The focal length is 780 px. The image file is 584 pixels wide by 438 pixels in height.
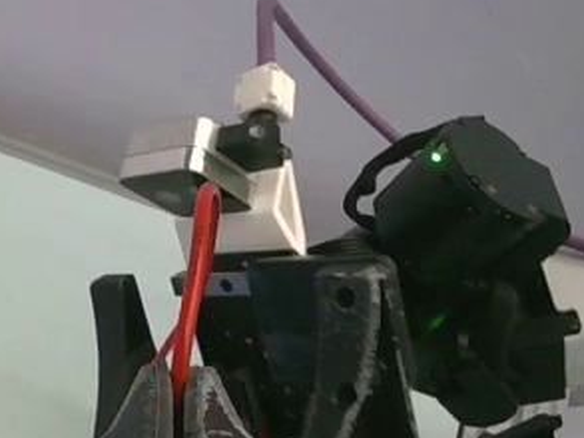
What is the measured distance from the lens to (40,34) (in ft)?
2.750

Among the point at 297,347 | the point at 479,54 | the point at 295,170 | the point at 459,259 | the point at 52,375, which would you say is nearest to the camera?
the point at 297,347

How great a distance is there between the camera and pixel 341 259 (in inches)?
11.39

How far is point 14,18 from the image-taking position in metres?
0.834

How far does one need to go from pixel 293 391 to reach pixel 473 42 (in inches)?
19.03

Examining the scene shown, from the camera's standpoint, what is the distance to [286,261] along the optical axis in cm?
30.0

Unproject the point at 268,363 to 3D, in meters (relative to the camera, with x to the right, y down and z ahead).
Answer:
(-0.010, 0.060, 0.321)

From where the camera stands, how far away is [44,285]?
2.426ft

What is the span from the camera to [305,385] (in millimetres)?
315

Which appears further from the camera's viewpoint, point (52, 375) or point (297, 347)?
point (52, 375)

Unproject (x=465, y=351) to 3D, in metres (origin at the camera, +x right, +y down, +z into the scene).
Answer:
(0.081, 0.063, 0.375)

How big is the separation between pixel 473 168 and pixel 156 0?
0.524m

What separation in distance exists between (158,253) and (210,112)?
0.539 feet

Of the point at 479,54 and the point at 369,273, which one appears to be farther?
the point at 479,54

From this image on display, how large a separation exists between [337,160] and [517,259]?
49.1 centimetres

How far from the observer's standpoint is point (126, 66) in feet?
2.740

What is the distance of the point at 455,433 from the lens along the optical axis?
0.719m

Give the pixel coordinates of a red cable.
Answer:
(200, 263)
